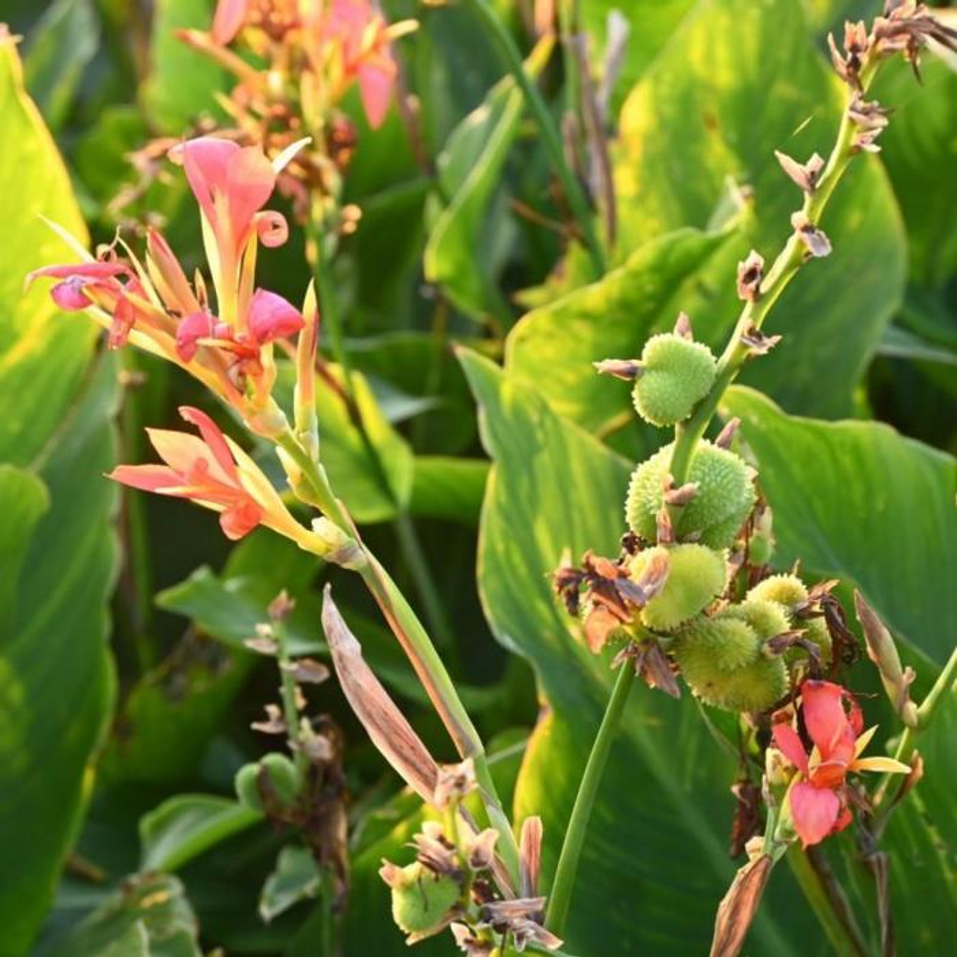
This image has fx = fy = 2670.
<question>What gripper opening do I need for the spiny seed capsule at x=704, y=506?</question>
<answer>To grasp the spiny seed capsule at x=704, y=506, the gripper must open about 2.9 centimeters.</answer>
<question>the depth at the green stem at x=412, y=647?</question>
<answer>The camera sees the green stem at x=412, y=647 at a depth of 63.2 centimeters.</answer>
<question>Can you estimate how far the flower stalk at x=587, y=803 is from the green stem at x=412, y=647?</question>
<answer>Going straight from the green stem at x=412, y=647 to the flower stalk at x=587, y=803 covers 5.9 centimeters.</answer>
